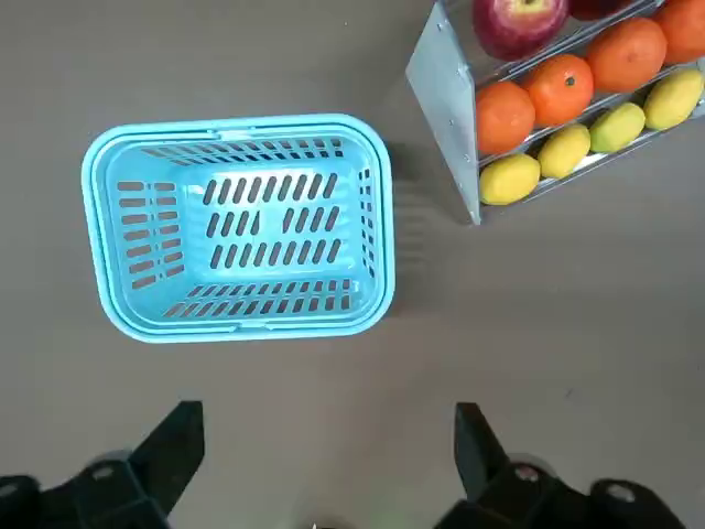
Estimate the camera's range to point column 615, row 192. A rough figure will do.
The camera is separated from point column 615, row 192 by 61 cm.

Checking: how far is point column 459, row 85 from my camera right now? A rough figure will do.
Along the camera's viewing axis, point column 459, row 85 is 41 cm out.

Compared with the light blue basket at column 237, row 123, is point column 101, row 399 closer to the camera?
No.

